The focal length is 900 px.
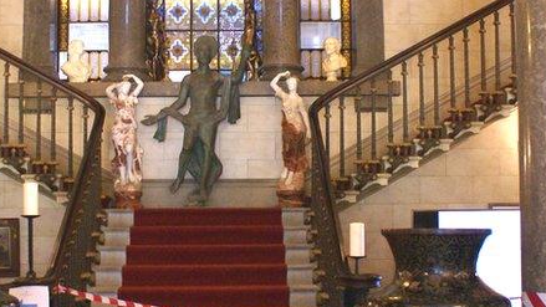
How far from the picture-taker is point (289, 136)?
29.2 feet

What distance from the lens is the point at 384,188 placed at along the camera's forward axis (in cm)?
897

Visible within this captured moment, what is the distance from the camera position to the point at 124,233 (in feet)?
26.2

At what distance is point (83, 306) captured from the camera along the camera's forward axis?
6.64 metres

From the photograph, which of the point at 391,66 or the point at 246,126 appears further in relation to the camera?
the point at 246,126

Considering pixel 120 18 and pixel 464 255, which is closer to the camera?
pixel 464 255

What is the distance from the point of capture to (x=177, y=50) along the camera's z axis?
1221 centimetres

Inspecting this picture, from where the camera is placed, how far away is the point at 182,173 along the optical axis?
9.83 metres

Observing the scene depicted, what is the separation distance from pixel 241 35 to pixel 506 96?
4.44 meters

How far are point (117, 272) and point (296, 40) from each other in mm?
5016

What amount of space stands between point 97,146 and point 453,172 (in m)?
3.67

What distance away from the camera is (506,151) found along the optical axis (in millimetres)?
9246

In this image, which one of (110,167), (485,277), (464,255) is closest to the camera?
(464,255)

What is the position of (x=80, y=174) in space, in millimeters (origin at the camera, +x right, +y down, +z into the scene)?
(-1492, 164, 6900)

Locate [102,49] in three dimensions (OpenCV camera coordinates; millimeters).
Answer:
(-2301, -1406, 12130)

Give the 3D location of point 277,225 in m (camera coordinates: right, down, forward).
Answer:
(0.05, 0.67, 8.28)

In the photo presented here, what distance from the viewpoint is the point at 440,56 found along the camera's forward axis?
36.5ft

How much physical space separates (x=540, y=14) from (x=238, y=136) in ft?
20.9

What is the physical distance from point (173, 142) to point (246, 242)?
2.80m

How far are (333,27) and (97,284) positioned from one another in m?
6.19

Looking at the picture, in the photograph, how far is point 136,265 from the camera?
7490mm

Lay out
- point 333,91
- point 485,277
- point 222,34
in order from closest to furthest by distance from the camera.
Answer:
point 485,277
point 333,91
point 222,34

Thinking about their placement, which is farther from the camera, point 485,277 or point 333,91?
point 333,91
